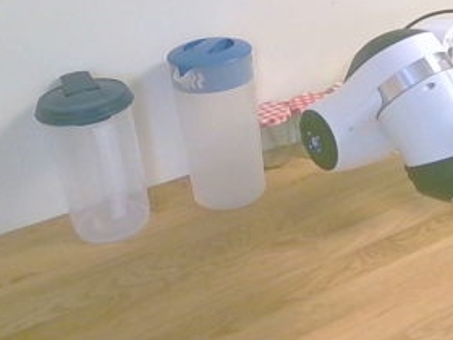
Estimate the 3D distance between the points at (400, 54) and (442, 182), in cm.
12.9
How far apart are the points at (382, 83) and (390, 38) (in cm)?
4.7
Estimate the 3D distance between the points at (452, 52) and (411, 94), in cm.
18.9
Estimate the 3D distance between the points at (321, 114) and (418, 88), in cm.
10.6
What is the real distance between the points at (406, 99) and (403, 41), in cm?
5.8
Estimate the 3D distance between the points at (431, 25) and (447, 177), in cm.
24.9
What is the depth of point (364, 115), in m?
0.641
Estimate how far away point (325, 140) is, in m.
0.656
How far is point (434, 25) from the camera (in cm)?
77.8
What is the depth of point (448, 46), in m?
0.764
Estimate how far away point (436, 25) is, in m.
0.777
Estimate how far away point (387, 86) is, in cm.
62.4
